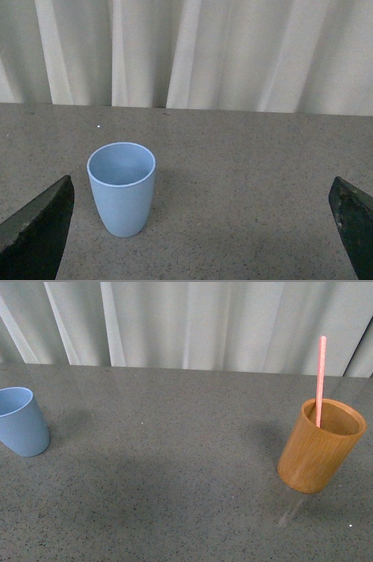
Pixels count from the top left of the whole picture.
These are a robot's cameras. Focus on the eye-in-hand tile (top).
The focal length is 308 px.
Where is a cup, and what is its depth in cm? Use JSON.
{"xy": [122, 191], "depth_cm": 32.6}
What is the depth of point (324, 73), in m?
0.64
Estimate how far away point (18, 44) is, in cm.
62.1
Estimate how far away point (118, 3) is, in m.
0.53
